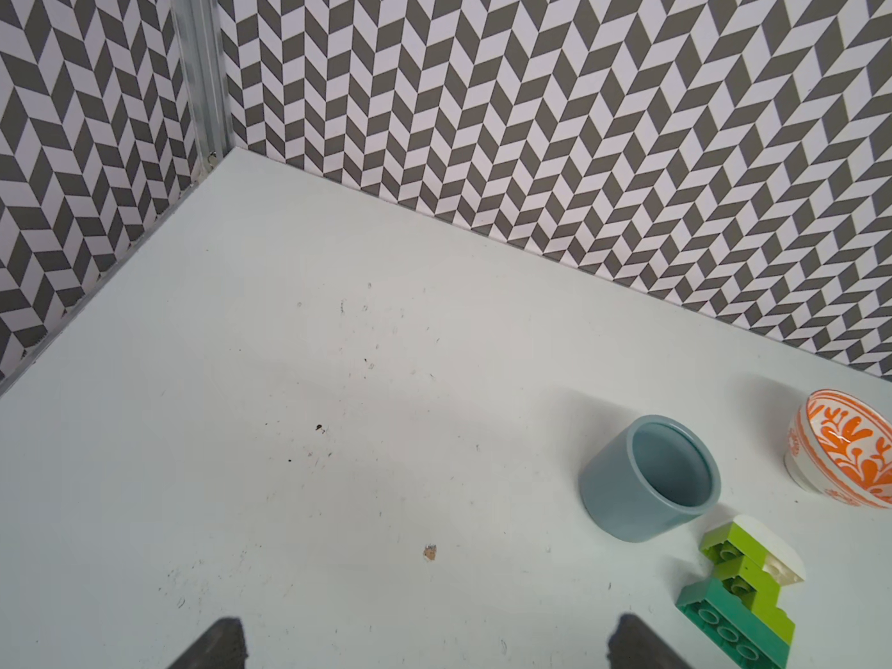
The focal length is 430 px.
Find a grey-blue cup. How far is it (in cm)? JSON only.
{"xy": [652, 496], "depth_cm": 30.1}
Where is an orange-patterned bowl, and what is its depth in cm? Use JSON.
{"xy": [852, 443], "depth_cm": 43.7}
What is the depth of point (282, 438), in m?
0.345
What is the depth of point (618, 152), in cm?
46.8
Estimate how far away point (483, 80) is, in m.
0.446
